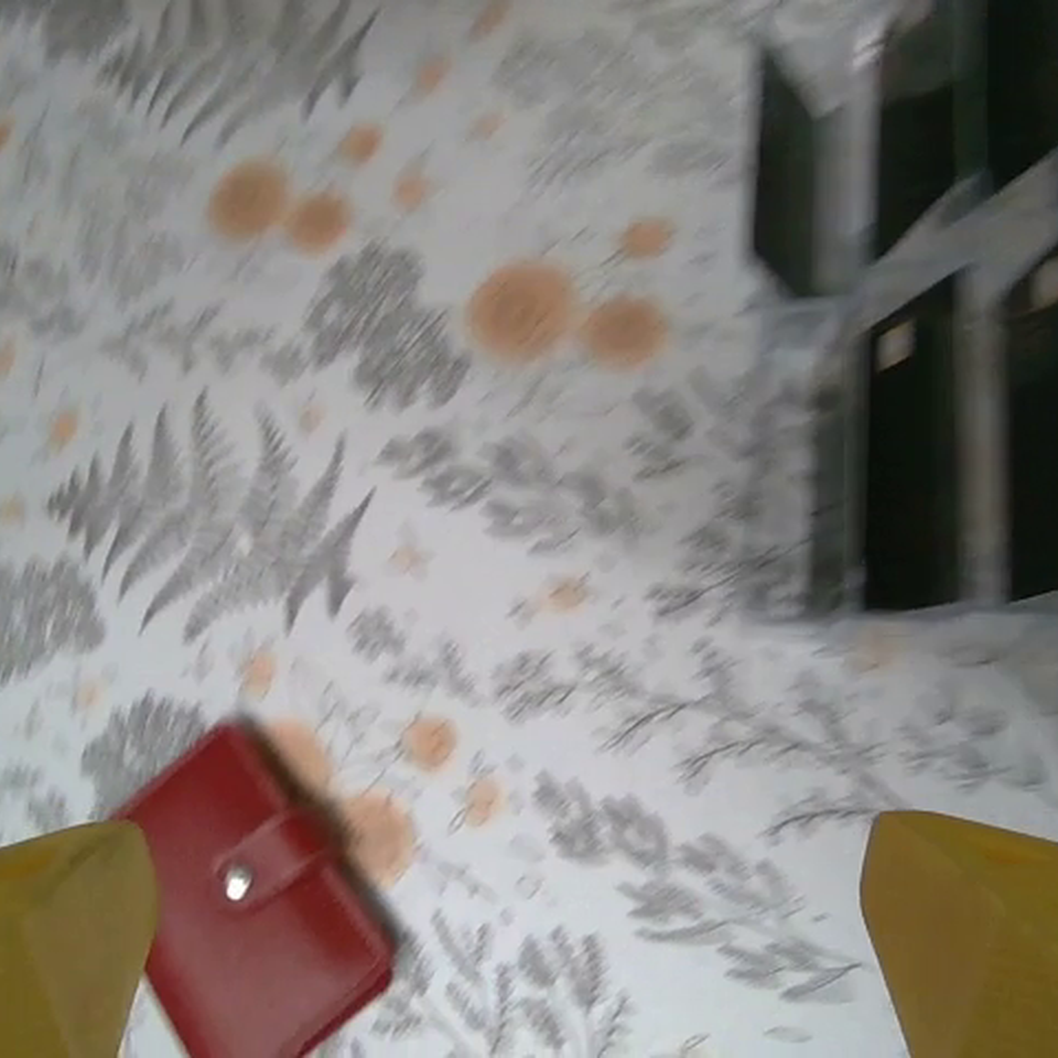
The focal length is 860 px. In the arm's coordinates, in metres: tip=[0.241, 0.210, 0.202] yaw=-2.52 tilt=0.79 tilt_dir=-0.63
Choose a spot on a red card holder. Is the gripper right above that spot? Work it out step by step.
Red card holder: at (267, 953)
Going straight down, the gripper lands at: (686, 813)
Error right in the image ≈ -0.137 m
Error up in the image ≈ -0.042 m
Image right, in the arm's axes = (cos(yaw), sin(yaw)) = (cos(-2.52), sin(-2.52)) = (-0.813, -0.582)
Image up, in the arm's axes = (-sin(yaw), cos(yaw)) = (0.582, -0.813)
Move = error right × image right + error up × image up = -0.137 × (-0.813, -0.582) + (-0.042) × (0.582, -0.813) = (0.087, 0.114) m
Target = tip + move = (0.241, 0.210) + (0.087, 0.114) = (0.328, 0.324) m
Distance to move = √(0.087² + 0.114²) = 0.143 m
Lined up (within 0.02 m)? 0.143 ≥ 0.02, so no
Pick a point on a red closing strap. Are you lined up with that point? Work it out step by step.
Red closing strap: at (287, 847)
Going straight down, the gripper lands at: (686, 813)
Error right in the image ≈ -0.128 m
Error up in the image ≈ -0.009 m
Image right, in the arm's axes = (cos(yaw), sin(yaw)) = (cos(-2.52), sin(-2.52)) = (-0.813, -0.582)
Image up, in the arm's axes = (-sin(yaw), cos(yaw)) = (0.582, -0.813)
Move = error right × image right + error up × image up = -0.128 × (-0.813, -0.582) + (-0.009) × (0.582, -0.813) = (0.099, 0.082) m
Target = tip + move = (0.241, 0.210) + (0.099, 0.082) = (0.340, 0.292) m
Distance to move = √(0.099² + 0.082²) = 0.129 m
Lined up (within 0.02 m)? 0.129 ≥ 0.02, so no
